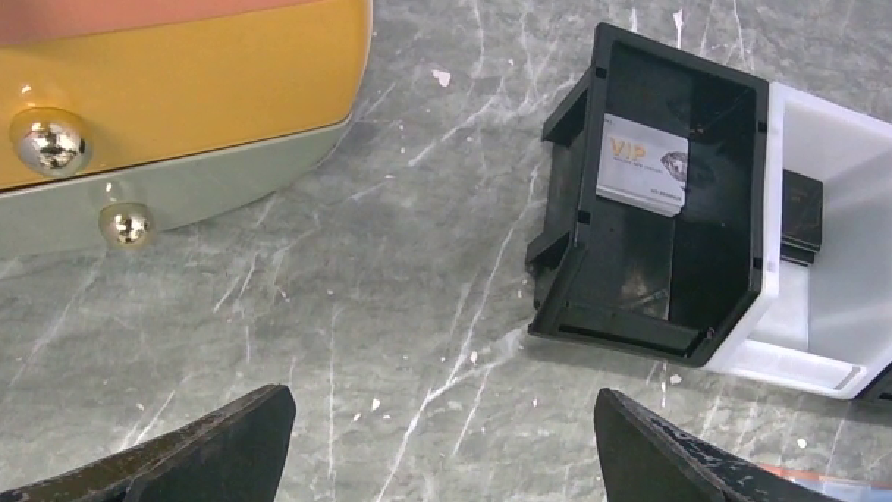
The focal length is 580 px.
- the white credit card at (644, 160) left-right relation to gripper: right
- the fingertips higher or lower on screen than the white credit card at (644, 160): lower
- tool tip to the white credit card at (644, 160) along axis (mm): 270
